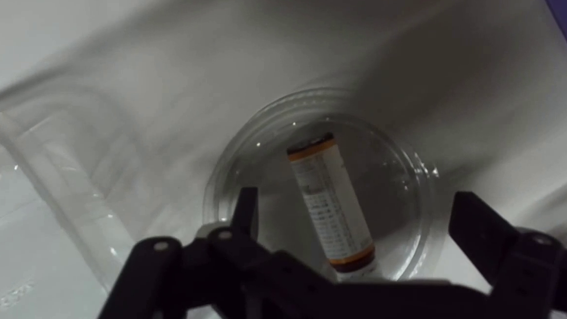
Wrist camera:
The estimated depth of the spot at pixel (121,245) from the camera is 19 cm.
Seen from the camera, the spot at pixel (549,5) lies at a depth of 19 cm.
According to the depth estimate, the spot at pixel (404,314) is 8 cm from the camera.
